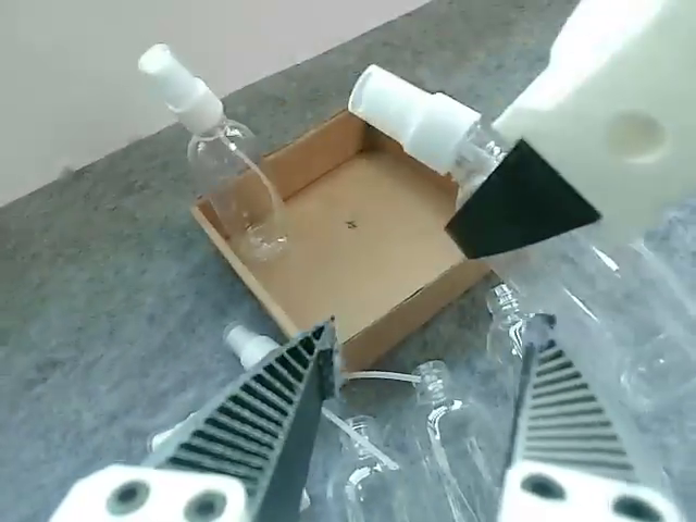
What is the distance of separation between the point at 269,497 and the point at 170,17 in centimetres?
42.5

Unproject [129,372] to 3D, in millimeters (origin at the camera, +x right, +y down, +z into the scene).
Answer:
(-133, 69, 302)

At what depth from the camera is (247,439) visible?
0.092 meters

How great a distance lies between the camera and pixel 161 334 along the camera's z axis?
1.034ft

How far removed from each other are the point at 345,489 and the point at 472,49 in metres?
0.385

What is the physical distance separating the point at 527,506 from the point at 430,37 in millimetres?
476

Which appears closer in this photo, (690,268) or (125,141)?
(690,268)

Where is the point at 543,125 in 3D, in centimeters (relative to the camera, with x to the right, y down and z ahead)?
(4.1, -2.8, 10.3)

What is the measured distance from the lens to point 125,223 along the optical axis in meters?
0.388

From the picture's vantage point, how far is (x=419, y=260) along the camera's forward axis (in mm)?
311

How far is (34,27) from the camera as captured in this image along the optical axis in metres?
0.366

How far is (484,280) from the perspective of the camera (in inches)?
11.59

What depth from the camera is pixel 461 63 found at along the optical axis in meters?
0.436

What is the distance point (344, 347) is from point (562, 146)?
0.160 meters

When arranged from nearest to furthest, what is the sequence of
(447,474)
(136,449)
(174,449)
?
(174,449) → (447,474) → (136,449)

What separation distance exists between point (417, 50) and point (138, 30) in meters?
0.243

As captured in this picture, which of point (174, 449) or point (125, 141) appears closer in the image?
point (174, 449)

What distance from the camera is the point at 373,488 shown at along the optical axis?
23.6cm

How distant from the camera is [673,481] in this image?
0.214 meters

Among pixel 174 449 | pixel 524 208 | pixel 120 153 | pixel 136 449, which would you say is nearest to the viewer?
pixel 174 449

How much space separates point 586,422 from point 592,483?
1.6cm

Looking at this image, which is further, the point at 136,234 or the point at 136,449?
the point at 136,234

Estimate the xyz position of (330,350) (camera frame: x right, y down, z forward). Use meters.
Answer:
(-0.004, 0.023, 0.122)
